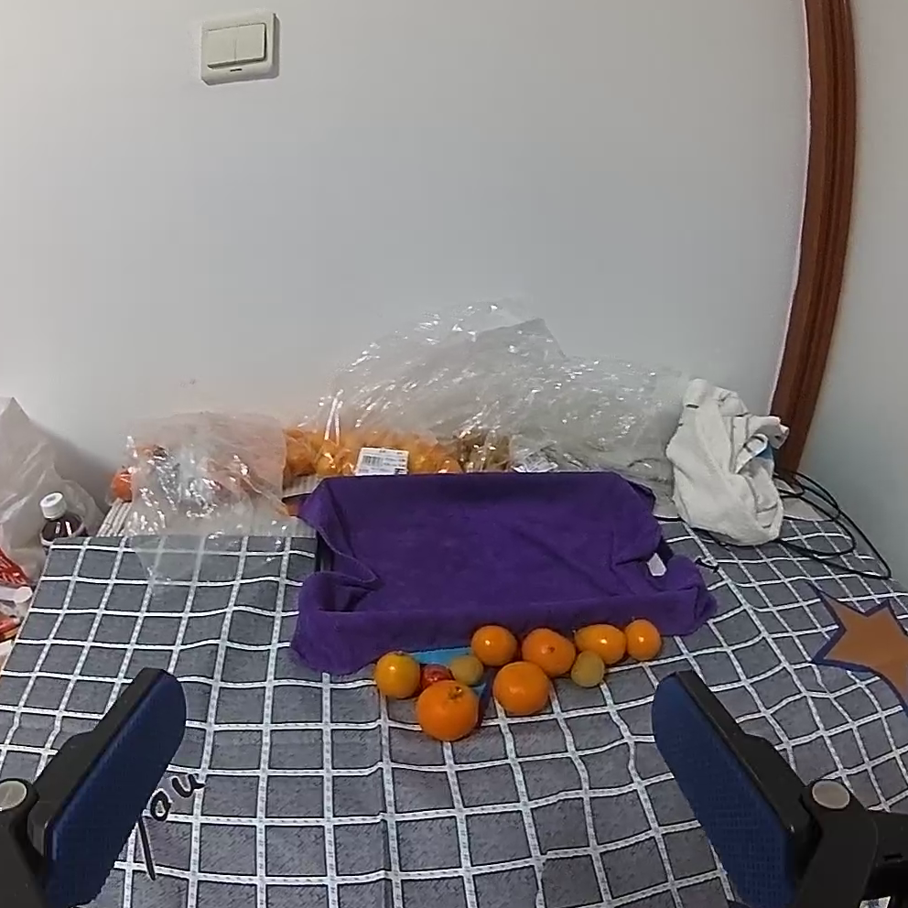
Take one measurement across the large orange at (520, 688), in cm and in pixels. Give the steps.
True size ≈ 4.2 cm
Opposite edges: (492, 688), (550, 688)
Size in pixels = 550 − 492 = 58 px
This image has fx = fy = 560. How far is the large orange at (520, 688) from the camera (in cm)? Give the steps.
Distance = focal length × true size / size in pixels = 560 × 4.2 / 58 = 40.6 cm
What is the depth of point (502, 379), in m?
0.685
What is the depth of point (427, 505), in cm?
59.4
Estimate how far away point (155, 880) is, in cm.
26.2
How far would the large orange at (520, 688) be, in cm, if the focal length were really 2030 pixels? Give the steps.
Distance = focal length × true size / size in pixels = 2030 × 4.2 / 58 = 147.0 cm
